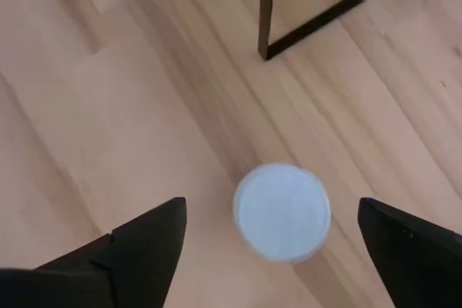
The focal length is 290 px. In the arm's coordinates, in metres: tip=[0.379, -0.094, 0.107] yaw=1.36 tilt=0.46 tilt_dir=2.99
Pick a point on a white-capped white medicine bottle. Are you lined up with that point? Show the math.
White-capped white medicine bottle: at (282, 211)
Going straight down, the gripper lands at: (273, 204)
Error right in the picture ≈ 0.004 m
Error up in the picture ≈ -0.003 m
Picture right, in the arm's axes = (cos(yaw), sin(yaw)) = (cos(1.36), sin(1.36)) = (0.209, 0.978)
Picture up, in the arm's axes = (-sin(yaw), cos(yaw)) = (-0.978, 0.209)
Move = error right * picture right + error up * picture up = 0.004 * (0.209, 0.978) + (-0.003) * (-0.978, 0.209) = (0.004, 0.003) m
New position = tip + move = (0.379, -0.094) + (0.004, 0.003) = (0.383, -0.091) m
Distance to move = sqrt(0.004^2 + 0.003^2) = 0.005 m
Lined up (within 0.02 m)? 0.005 < 0.02, so yes
